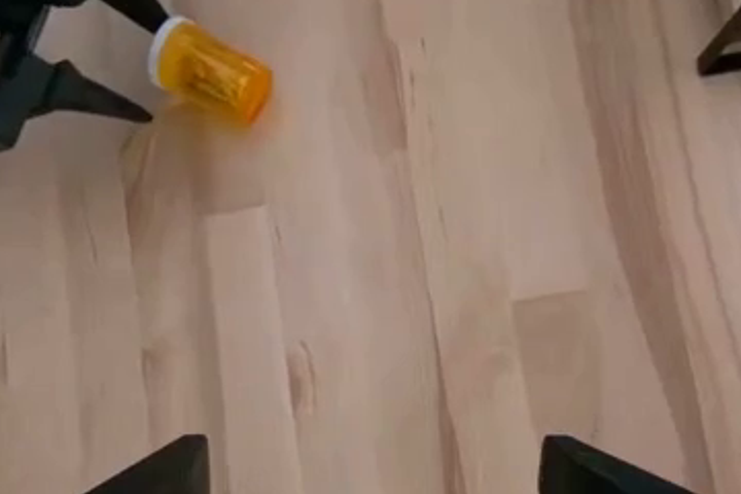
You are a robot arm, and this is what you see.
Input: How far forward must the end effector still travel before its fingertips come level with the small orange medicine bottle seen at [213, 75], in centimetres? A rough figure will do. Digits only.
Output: 34
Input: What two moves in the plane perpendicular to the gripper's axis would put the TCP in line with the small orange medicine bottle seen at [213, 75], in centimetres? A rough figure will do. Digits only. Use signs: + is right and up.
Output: -8, 7
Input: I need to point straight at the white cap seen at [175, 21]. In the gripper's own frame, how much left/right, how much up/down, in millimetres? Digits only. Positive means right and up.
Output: -98, 98
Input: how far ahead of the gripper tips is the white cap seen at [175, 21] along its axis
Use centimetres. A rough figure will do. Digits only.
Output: 35
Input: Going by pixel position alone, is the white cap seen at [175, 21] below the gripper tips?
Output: no
